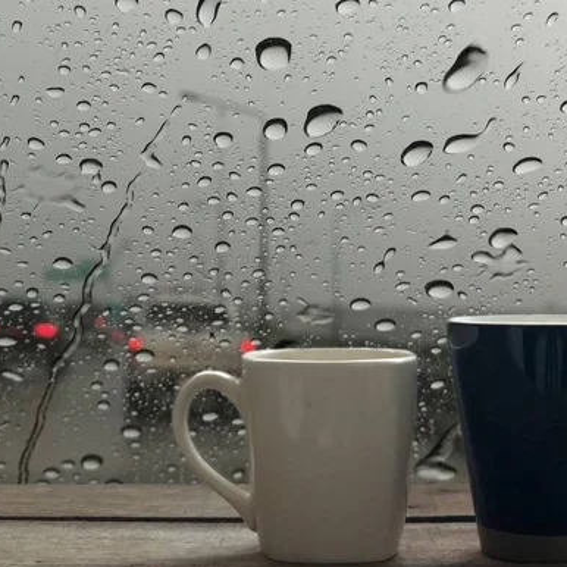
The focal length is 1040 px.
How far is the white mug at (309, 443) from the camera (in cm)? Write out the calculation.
Edge pixels: (171, 421), (415, 421)
Real span ~ 13.7 cm
Span in the image = 415 - 171 = 244 px
Distance = focal length * real span / span in the image = 1040 * 13.7 / 244 = 58.4 cm
